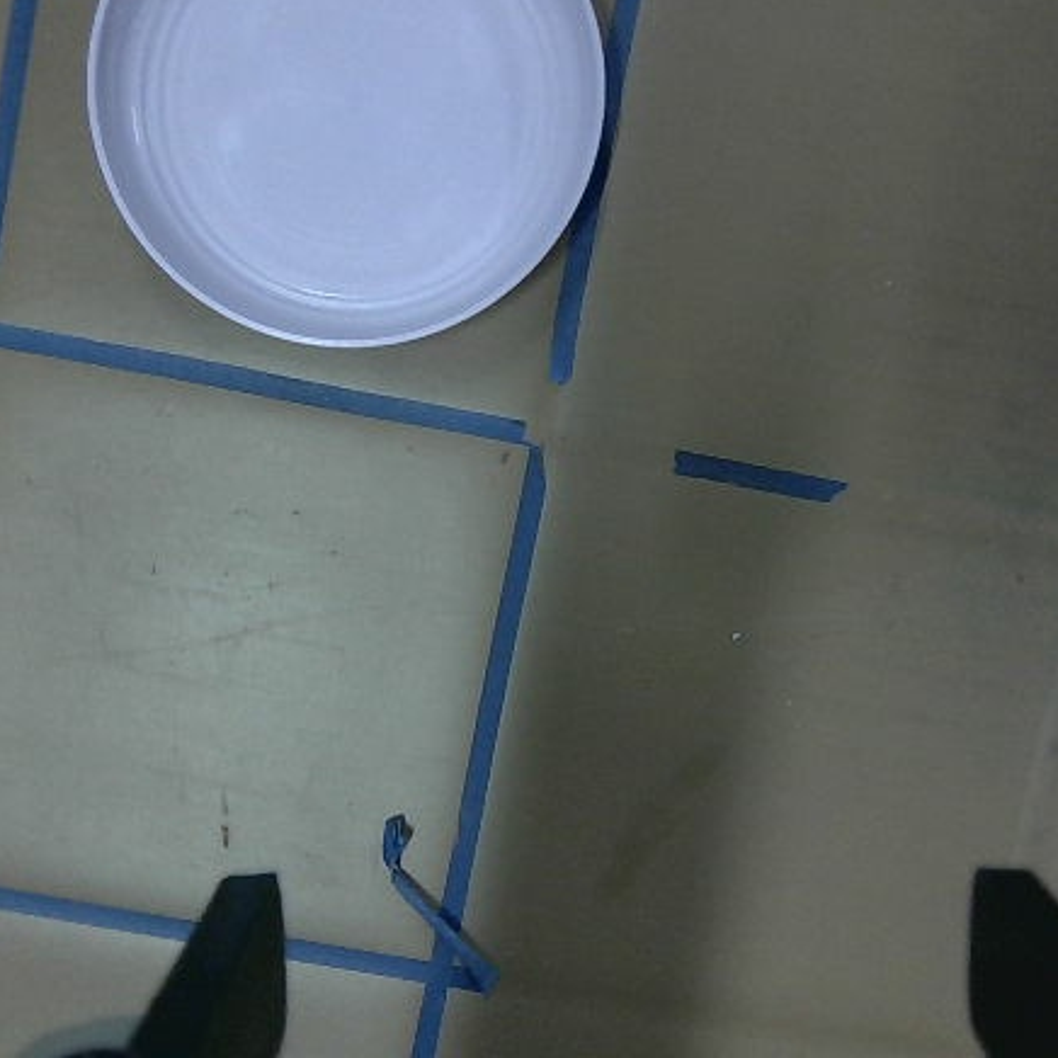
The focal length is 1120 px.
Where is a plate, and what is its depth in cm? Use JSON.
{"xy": [348, 86], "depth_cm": 45.3}
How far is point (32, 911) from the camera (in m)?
0.485
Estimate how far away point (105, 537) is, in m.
0.472
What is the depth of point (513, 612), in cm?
47.9
